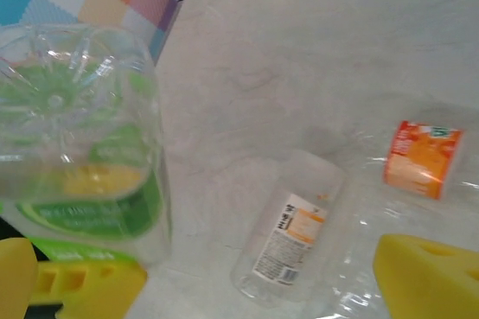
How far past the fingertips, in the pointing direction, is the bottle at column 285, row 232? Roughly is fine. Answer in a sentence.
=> To be level with the bottle at column 285, row 232, the gripper must still advance 17 centimeters.
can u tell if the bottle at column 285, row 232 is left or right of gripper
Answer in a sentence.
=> In the photo, the bottle at column 285, row 232 is found to the right of the gripper.
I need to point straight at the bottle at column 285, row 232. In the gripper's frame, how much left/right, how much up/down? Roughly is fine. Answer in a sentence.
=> Aligning the claw with the bottle at column 285, row 232 in the tool frame takes 8 centimeters to the right and 16 centimeters down.
